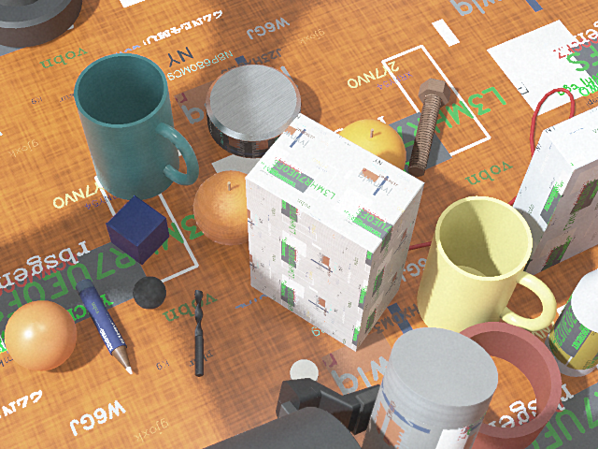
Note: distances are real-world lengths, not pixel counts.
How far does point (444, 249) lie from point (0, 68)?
1.487ft

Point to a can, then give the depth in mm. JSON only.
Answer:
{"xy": [250, 108], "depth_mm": 867}

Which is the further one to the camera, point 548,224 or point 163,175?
point 163,175

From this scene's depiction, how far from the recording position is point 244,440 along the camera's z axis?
44.0 cm

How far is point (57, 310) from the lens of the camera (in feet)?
2.475

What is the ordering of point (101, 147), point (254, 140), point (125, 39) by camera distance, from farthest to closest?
point (125, 39)
point (254, 140)
point (101, 147)

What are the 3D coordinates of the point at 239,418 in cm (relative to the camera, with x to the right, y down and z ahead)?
(-4.6, 15.0, 76.2)

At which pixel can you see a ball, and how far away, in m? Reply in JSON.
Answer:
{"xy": [40, 335], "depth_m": 0.738}

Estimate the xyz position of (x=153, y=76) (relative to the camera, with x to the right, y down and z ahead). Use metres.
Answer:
(-0.120, -0.122, 0.809)

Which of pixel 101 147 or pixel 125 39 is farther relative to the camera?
pixel 125 39

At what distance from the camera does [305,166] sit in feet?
2.225

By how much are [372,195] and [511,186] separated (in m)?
0.248

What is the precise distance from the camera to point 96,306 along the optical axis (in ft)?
2.597

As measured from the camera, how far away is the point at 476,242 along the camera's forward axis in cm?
79.1

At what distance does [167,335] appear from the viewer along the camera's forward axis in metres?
0.796

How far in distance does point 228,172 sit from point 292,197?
0.159 metres

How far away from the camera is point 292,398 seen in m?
0.497

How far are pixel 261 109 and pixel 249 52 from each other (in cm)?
10.1

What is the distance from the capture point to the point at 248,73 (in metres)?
0.886
